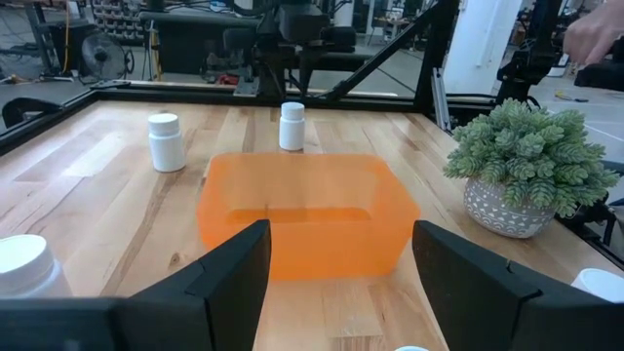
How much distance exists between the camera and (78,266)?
28.3 cm

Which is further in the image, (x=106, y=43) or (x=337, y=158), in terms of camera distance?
(x=106, y=43)

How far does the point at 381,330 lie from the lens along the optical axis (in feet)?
0.813

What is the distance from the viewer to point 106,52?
329.2 centimetres

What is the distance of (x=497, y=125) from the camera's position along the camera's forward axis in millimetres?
337

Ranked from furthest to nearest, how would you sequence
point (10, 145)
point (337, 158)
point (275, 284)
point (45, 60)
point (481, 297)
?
point (45, 60)
point (10, 145)
point (337, 158)
point (275, 284)
point (481, 297)

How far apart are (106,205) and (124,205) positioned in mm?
19

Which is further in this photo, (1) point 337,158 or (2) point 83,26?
(2) point 83,26

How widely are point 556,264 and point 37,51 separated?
4495 mm

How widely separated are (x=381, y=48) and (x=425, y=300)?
59.5cm

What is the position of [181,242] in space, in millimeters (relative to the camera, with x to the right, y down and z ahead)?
(-135, 64, 320)

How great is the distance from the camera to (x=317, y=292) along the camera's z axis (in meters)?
0.275

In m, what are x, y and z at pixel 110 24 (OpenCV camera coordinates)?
(-2.296, -1.732, 3.509)

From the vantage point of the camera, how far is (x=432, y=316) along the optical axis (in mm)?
260

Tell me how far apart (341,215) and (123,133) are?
1.321 feet

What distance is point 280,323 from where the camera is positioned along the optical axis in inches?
9.65

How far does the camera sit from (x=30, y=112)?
517 millimetres

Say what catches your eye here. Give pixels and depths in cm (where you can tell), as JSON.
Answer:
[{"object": "bottle", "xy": [29, 268], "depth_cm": 19.4}, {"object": "basket", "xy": [302, 224]}]
